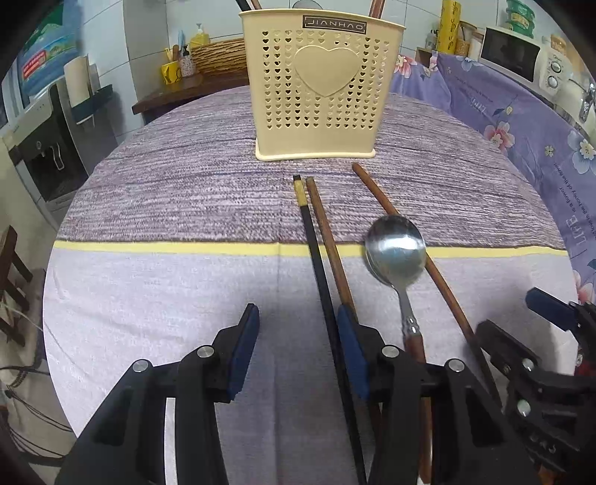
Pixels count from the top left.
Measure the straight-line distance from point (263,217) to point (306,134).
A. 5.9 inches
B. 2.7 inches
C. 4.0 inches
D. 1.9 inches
C
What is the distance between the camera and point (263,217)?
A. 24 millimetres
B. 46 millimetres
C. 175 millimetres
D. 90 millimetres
C
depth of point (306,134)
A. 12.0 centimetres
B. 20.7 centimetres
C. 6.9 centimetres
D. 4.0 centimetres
B
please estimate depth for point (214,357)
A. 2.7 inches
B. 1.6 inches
A
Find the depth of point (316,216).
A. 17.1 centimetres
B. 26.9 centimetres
A
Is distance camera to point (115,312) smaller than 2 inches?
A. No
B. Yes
A
